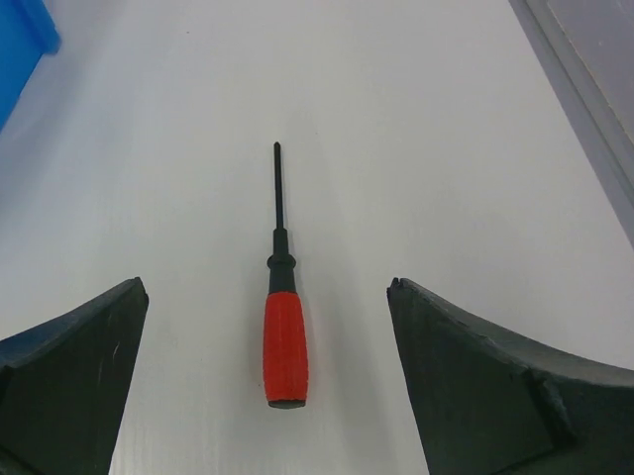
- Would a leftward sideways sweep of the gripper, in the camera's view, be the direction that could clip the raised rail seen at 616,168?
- No.
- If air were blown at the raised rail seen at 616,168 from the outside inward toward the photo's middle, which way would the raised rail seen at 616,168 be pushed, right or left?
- Left.
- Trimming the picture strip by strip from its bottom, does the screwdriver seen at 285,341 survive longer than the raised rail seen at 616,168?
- No.
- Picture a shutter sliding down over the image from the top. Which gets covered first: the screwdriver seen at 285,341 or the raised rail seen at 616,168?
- The raised rail.
